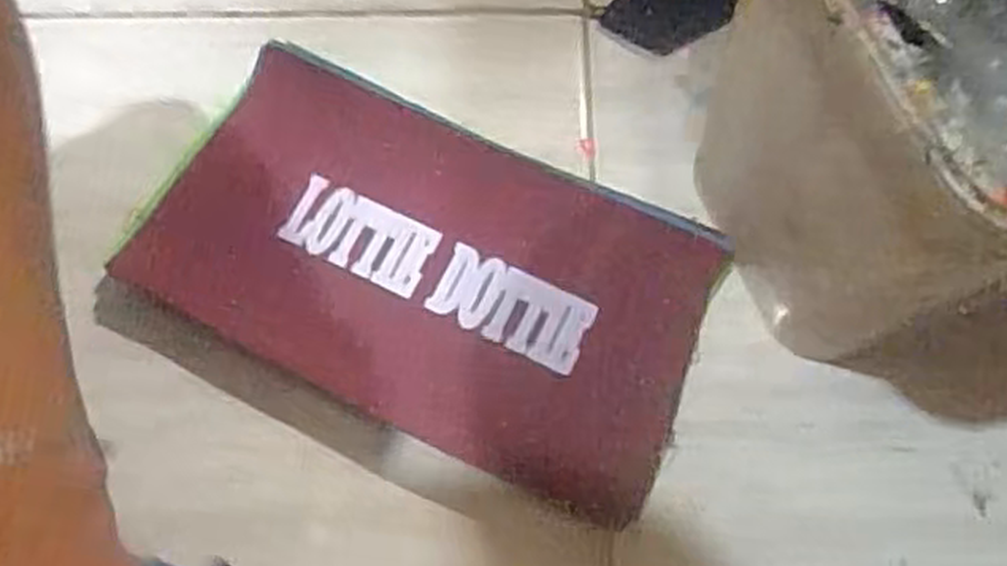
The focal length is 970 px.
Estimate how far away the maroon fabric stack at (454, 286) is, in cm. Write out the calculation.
Edges: (174, 174), (682, 398)
True span ≈ 29.7 cm
Span in the image = √((682 - 174)² + (398 - 174)²) = 555 px
Depth = focal length × true span / span in the image = 970 × 29.7 / 555 = 51.9 cm
